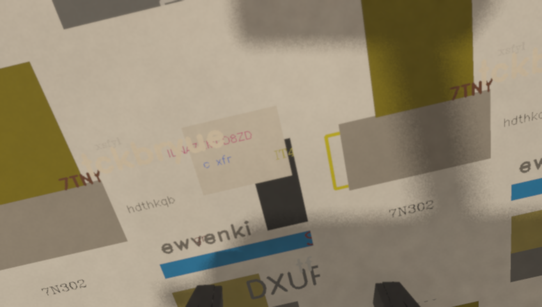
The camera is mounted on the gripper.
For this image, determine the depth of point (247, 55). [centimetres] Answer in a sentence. The depth of point (247, 55) is 9.9 cm.
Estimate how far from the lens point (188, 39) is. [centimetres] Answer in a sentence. The distance from the camera to point (188, 39) is 9.7 cm.
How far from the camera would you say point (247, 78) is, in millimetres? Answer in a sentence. The range from the camera to point (247, 78) is 101 mm.
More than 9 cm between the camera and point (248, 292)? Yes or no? Yes
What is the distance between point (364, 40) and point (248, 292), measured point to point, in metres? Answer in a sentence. A string stretched from point (364, 40) to point (248, 292) would measure 0.081 m.
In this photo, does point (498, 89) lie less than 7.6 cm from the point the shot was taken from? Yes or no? No
